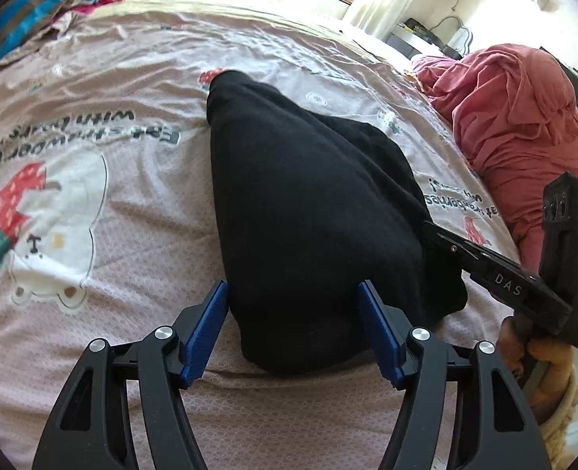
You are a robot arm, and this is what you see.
Say whether the point at <110, 330> is located less than 0.2 m from the camera that shot this. -> yes
Say whether the point at <168, 251> is located less than 0.08 m from the camera that shot this. -> no
Say whether the point at <317, 33> is located less than 1 m from the camera that shot this. -> yes
Say whether the point at <139, 256> is located less than 0.2 m from the camera that shot this. -> yes
